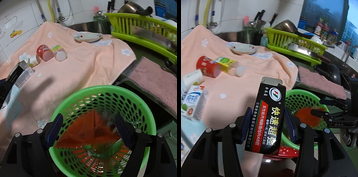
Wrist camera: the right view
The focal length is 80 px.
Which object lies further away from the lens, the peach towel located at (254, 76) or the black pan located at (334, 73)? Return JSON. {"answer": "black pan"}
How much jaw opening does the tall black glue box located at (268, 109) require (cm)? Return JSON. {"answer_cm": 4.3}
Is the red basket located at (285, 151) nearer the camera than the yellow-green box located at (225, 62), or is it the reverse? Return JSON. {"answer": "yellow-green box"}
